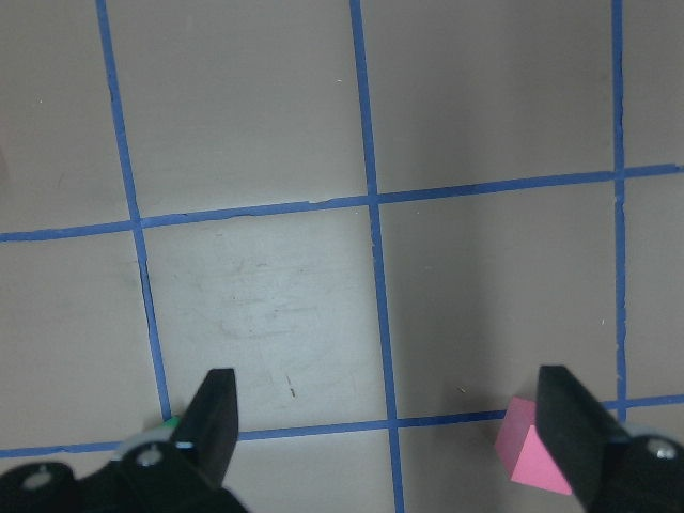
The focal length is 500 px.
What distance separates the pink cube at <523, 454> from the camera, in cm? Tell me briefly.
45.7 cm, roughly.
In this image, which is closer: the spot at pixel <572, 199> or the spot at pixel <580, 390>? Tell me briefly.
Going with the spot at pixel <580, 390>.
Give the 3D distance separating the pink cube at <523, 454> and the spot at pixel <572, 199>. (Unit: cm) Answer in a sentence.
I get 24.8 cm.
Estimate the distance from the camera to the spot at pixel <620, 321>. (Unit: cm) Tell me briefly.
Close to 49.5 cm.
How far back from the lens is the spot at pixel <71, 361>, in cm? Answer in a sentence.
That's 51.1 cm.
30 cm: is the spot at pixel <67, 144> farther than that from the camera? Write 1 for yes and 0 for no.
1
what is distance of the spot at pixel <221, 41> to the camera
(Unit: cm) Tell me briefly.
47.4 cm.
